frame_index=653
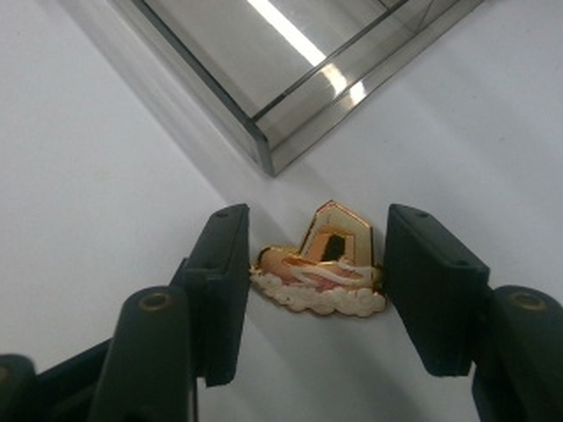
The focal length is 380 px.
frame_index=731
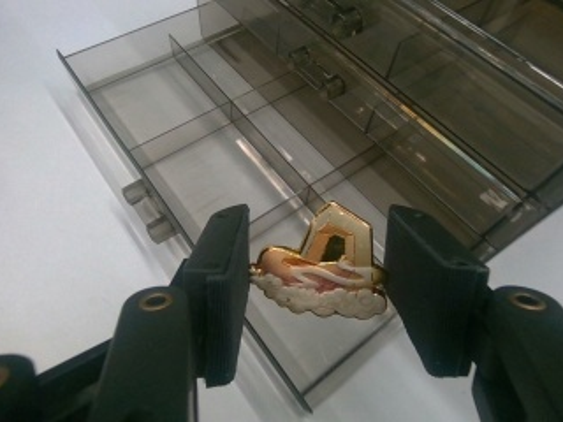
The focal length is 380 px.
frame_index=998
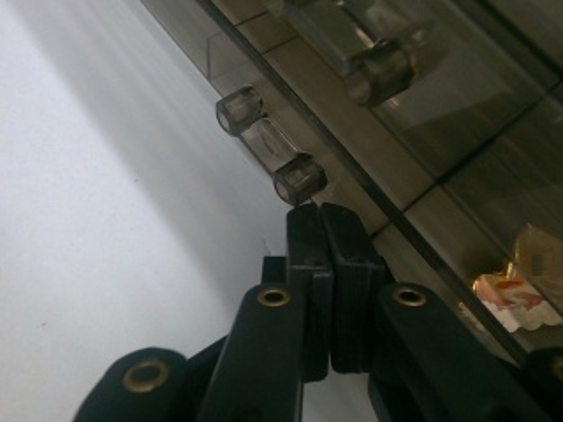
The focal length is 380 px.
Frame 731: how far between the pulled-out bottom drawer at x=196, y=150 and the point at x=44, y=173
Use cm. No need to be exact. Approximately 8 centimetres.
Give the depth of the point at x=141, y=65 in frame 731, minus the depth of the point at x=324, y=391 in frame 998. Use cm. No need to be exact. 16 centimetres.
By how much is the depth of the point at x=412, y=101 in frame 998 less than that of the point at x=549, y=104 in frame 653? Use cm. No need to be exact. 4 centimetres.
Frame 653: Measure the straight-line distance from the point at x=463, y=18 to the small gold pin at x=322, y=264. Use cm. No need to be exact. Approximately 10 centimetres.
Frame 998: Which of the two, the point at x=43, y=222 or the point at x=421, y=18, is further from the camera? The point at x=43, y=222.
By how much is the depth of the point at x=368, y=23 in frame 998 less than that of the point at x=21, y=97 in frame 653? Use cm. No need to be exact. 4 centimetres.
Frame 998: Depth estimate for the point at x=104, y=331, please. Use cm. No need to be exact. Approximately 10 centimetres.
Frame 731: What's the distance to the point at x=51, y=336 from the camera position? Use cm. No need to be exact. Approximately 17 centimetres.
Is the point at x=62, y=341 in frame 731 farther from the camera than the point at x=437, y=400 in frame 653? Yes.
